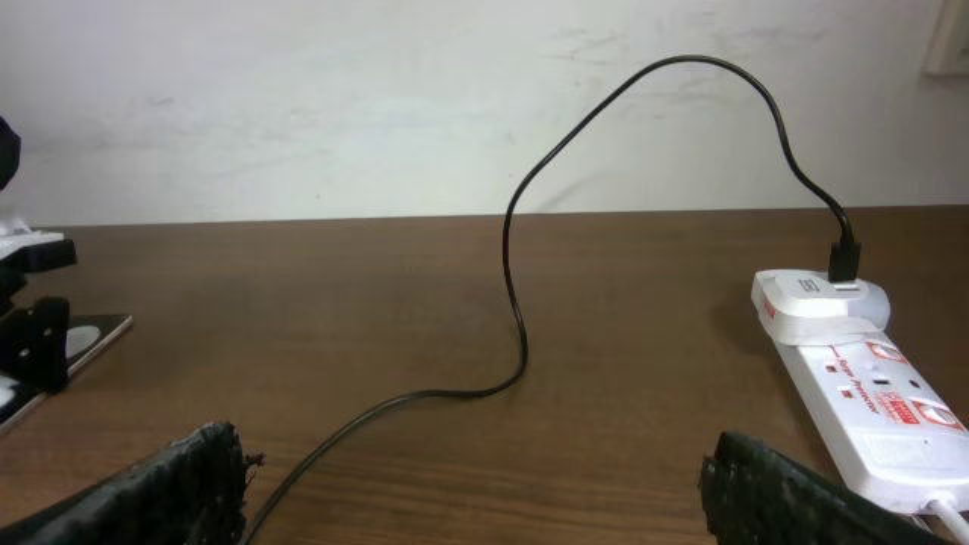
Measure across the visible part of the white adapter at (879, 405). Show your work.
True size ≈ 15.3 cm
Edge pixels: (809, 271), (936, 513)
Size in the image = √((936 - 809)² + (513 - 271)²) = 273 px
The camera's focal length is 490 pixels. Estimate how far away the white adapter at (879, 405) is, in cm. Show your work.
Depth = focal length · true size / size in the image = 490 · 15.3 / 273 = 27.5 cm
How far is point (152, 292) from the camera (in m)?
0.542
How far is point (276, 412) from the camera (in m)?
0.358
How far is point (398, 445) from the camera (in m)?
0.320
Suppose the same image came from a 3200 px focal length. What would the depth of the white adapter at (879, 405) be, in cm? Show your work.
Depth = focal length · true size / size in the image = 3200 · 15.3 / 273 = 179.3 cm
